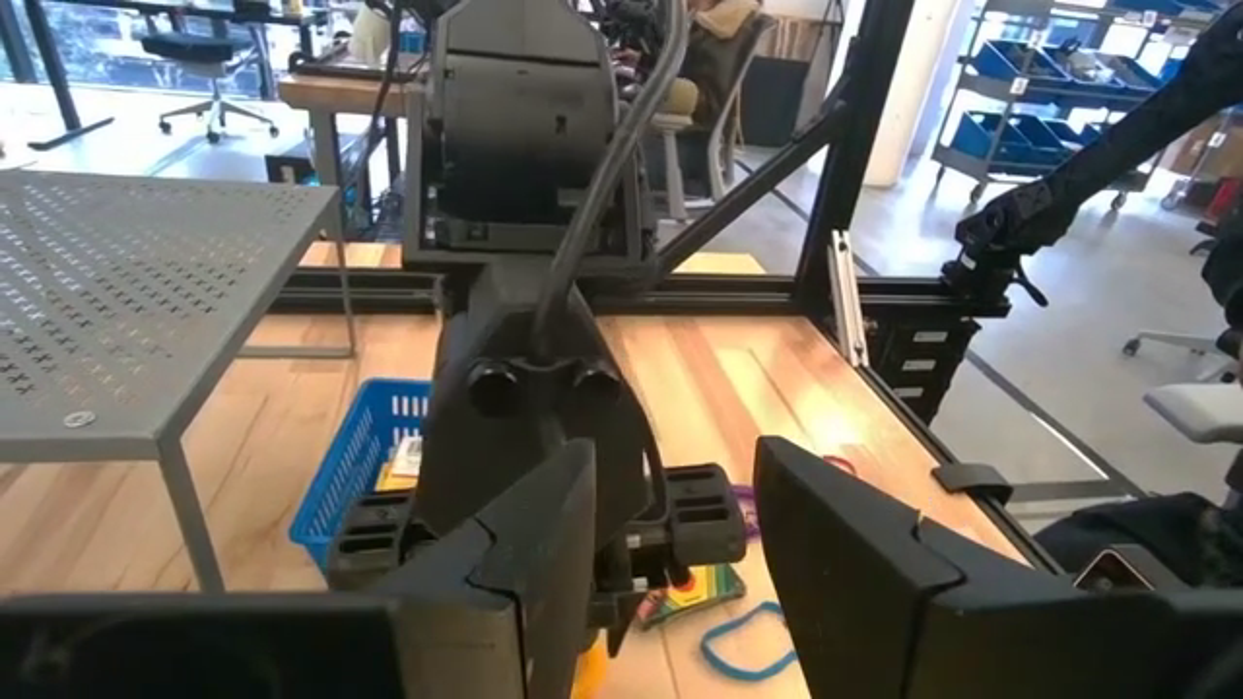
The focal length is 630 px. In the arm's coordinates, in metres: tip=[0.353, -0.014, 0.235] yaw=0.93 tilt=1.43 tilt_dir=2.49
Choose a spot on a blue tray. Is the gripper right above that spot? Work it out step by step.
Blue tray: at (385, 414)
Spot straight below the gripper: below the picture
Offset right in the picture ≈ -0.168 m
Offset up in the picture ≈ 0.292 m
Picture right, in the arm's axes = (cos(yaw), sin(yaw)) = (cos(0.93), sin(0.93)) = (0.598, 0.802)
Picture up, in the arm's axes = (-sin(yaw), cos(yaw)) = (-0.802, 0.598)
Move = offset right × picture right + offset up × picture up = -0.168 × (0.598, 0.802) + 0.292 × (-0.802, 0.598) = (-0.335, 0.040) m
New position = tip + move = (0.353, -0.014) + (-0.335, 0.040) = (0.018, 0.026) m
Length of the move = √((-0.335)² + 0.040²) = 0.337 m
Lined up (within 0.02 m)? 0.337 ≥ 0.02, so no
